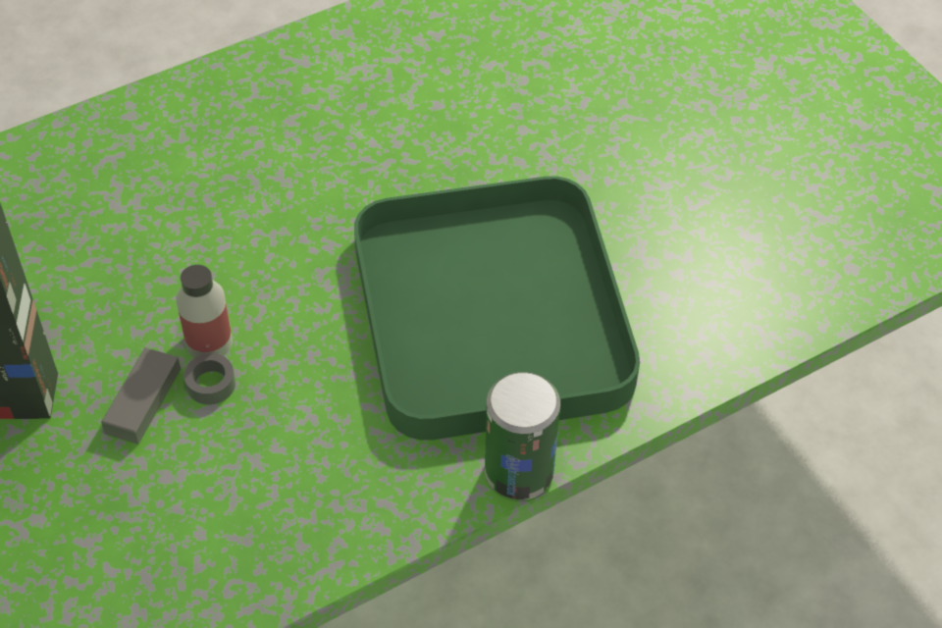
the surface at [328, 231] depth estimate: 1.7m.
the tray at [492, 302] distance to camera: 1.6m.
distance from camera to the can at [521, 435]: 1.4m.
